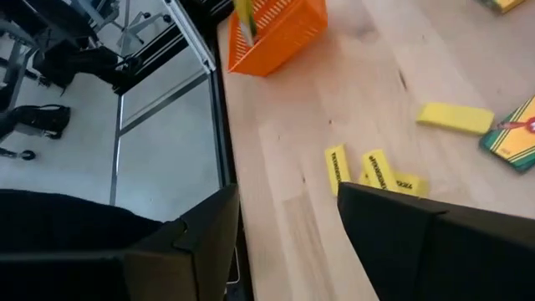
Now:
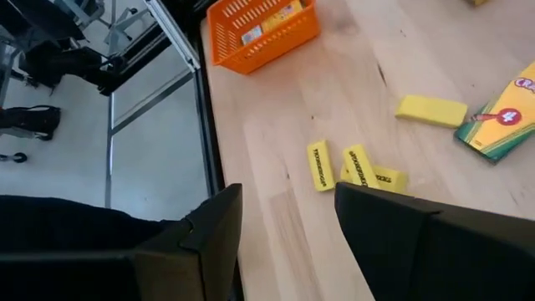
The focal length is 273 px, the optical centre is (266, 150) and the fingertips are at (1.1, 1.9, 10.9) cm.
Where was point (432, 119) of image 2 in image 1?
[456, 126]
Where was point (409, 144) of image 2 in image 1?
[431, 150]
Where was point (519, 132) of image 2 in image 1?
out of view
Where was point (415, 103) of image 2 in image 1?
[438, 110]
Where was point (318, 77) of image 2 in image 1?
[336, 82]
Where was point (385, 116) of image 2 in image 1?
[406, 122]
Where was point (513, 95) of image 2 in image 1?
out of view
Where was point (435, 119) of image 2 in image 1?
[458, 126]
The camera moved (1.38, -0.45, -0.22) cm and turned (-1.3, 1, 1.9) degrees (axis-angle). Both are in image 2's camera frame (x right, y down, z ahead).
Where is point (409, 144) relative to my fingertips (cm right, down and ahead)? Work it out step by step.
Match in image 1: (431, 150)
Lens distortion: small, but the shift is too small to rely on once the turn is undone
Depth ~ 26.1 cm
Right of the camera = (x - centre x) * depth / focal length = (409 - 266) * 26.1 / 273 = 13.7 cm
Down from the camera = (y - centre y) * depth / focal length = (144 - 150) * 26.1 / 273 = -0.6 cm
From the fingertips = (right, down, depth) - fingertips = (13.7, -0.6, 26.1) - (1.1, 1.9, 10.9) = (12.6, -2.5, 15.2) cm
If I closed now, would that point be between the fingertips? no
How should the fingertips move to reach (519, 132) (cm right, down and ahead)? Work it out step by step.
Match in image 1: out of view, so can't triangulate
Depth ~ 20.9 cm
Right of the camera ~ 19.6 cm
Down from the camera ~ -1.4 cm
From the fingertips = (right, down, depth) - fingertips = (19.6, -1.4, 20.9) - (1.1, 1.9, 10.9) = (18.5, -3.3, 10.0) cm
If I closed now, would that point be between the fingertips? no
